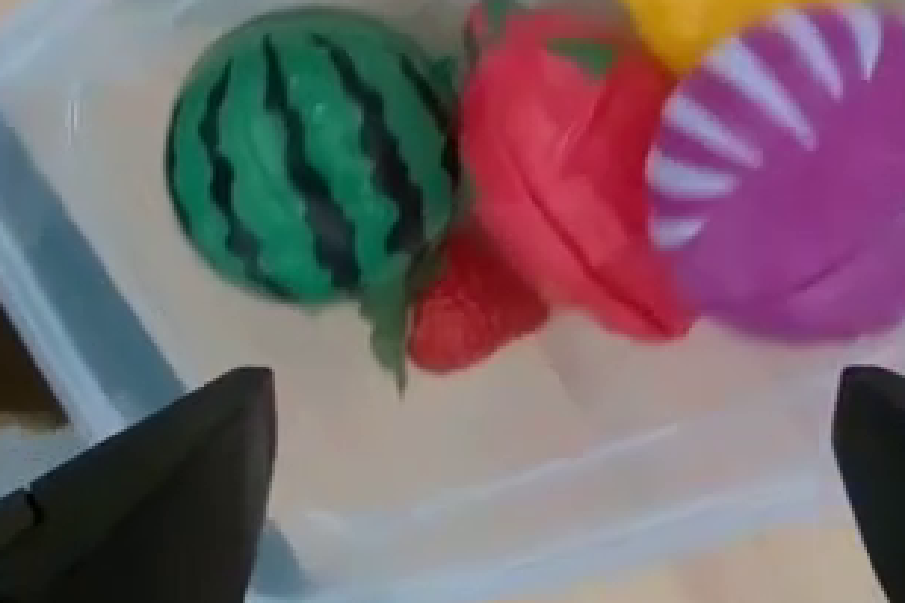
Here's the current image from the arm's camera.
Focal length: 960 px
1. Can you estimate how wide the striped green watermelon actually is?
5.7 cm
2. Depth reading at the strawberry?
21.0 cm
